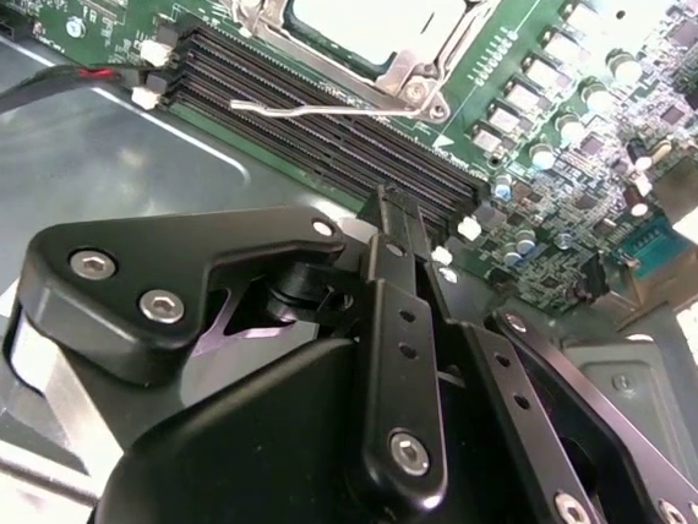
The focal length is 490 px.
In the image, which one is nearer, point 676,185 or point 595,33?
point 595,33

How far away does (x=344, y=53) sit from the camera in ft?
0.591

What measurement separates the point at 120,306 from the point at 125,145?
15.0 centimetres

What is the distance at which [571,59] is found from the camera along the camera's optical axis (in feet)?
0.532

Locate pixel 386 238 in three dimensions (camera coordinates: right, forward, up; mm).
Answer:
(10, 127, 6)

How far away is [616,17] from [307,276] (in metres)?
0.137

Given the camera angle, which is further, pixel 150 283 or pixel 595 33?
pixel 595 33

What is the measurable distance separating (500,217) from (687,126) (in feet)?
0.247

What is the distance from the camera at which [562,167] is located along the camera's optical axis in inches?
7.71

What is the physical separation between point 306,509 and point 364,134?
0.547 feet

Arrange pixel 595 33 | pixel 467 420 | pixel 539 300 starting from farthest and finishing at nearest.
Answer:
pixel 539 300
pixel 595 33
pixel 467 420

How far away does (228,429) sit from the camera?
0.064 metres

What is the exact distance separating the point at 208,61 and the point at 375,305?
145mm

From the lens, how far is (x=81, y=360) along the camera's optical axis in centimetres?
7.0

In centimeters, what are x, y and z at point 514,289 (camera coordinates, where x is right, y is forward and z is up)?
(8.3, 24.4, -1.4)

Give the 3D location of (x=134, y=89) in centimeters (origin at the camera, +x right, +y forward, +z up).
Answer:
(-8.6, 19.0, 6.9)

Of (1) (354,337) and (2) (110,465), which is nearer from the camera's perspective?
(2) (110,465)

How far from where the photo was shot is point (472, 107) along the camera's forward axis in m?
0.187

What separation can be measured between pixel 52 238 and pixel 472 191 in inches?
6.57

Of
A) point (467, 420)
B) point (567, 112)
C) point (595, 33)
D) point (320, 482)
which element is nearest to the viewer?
point (320, 482)

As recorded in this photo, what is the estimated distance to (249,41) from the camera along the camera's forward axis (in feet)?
0.610

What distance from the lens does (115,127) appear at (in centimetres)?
19.9

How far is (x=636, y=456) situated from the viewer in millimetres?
90
